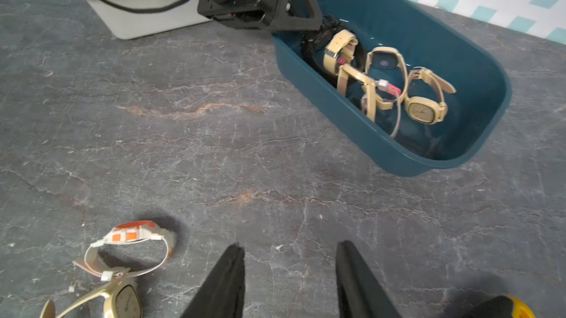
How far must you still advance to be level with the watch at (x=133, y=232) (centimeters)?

7.3cm.

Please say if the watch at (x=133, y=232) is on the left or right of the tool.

Left.

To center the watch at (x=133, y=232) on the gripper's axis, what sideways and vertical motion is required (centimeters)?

12.6cm left, 7.0cm down.

